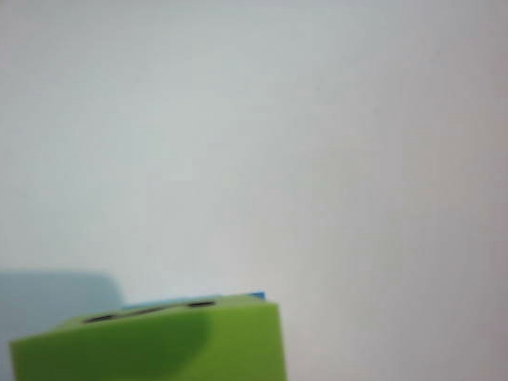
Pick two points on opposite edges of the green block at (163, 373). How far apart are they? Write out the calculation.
Physical size ~ 5.0 cm
Edges: (14, 373), (284, 373)
Apparent size = 284 - 14 = 270 px
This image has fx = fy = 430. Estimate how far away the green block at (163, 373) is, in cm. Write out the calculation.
Depth = focal length * physical size / apparent size = 430 * 5.0 / 270 = 8.0 cm
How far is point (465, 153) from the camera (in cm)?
23.5
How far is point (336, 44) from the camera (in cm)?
23.8
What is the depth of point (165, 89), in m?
0.22
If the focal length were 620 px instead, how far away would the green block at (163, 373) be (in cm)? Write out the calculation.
Depth = focal length * physical size / apparent size = 620 * 5.0 / 270 = 11.5 cm
